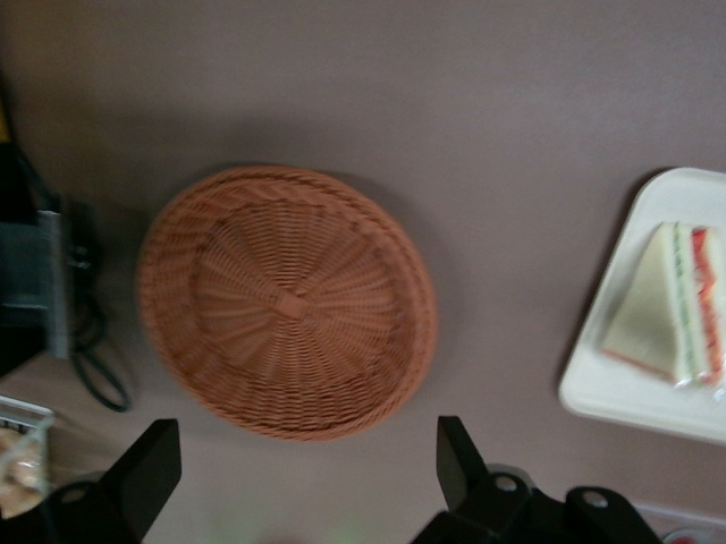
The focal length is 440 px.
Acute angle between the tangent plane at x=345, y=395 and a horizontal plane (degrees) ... 55 deg
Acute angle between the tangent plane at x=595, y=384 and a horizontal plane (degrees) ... 1 deg
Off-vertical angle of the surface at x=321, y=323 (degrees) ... 89 deg
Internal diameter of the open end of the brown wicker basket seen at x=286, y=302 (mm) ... 273 millimetres
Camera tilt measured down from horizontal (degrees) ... 67 deg
